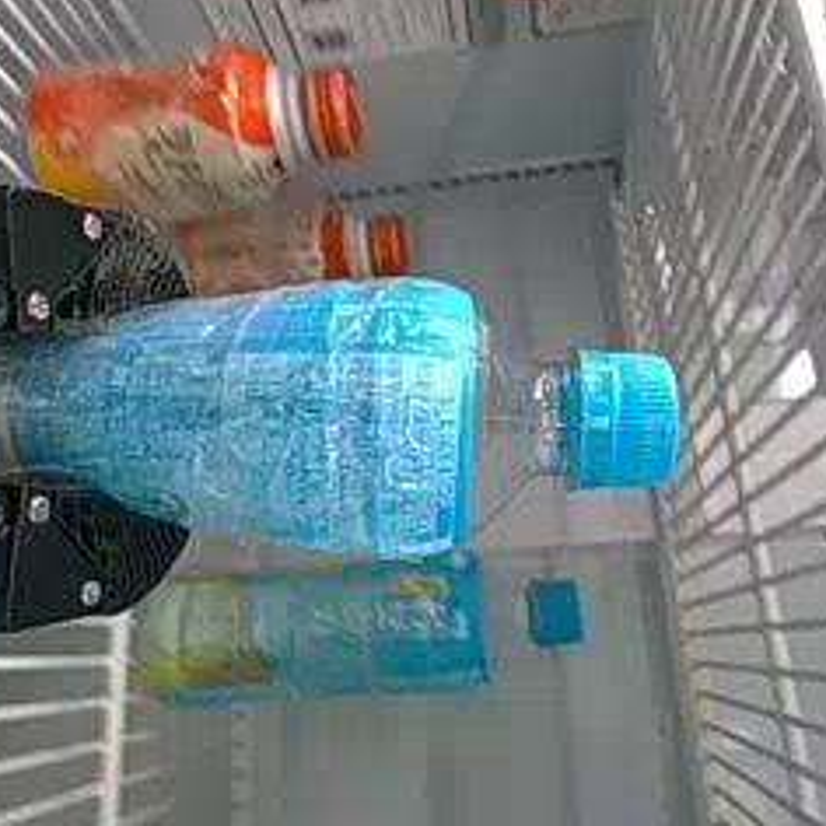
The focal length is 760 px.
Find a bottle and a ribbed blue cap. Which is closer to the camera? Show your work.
Bottle: at (180, 138), depth ≈ 29.2 cm
Ribbed blue cap: at (621, 397), depth ≈ 15.3 cm
Comparison: 15.3 < 29.2
Closer: ribbed blue cap
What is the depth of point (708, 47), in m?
0.315
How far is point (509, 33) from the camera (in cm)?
43.8
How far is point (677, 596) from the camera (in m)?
0.473
